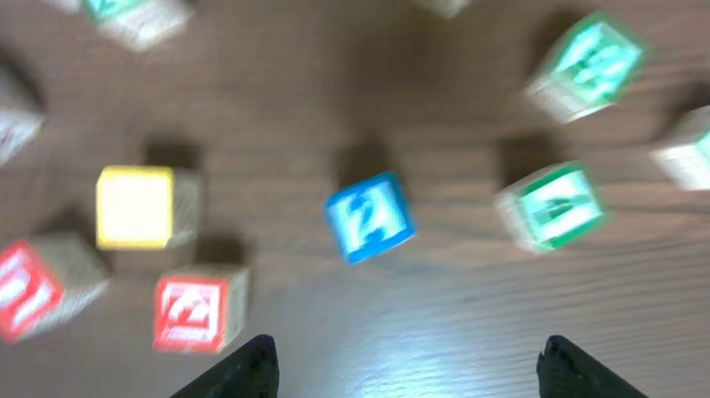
Q: Spatially speaking, is the gripper on the right-hand side of the yellow block located at (133,186)? Reply YES or NO.
A: YES
Q: With the blue-bordered cube located at (367,207) as the goal, is the required motion of the yellow block located at (133,186) to the left or to the right in the image?
A: right
